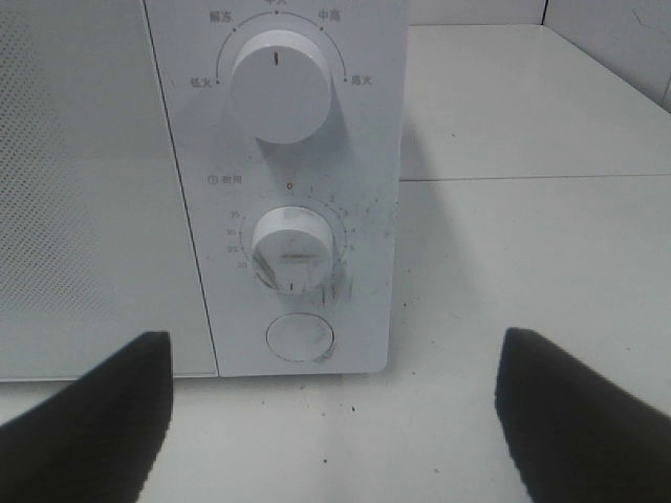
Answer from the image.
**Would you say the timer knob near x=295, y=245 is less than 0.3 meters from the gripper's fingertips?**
Yes

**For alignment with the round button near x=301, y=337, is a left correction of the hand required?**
Yes

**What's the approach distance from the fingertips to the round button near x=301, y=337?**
Roughly 0.14 meters.

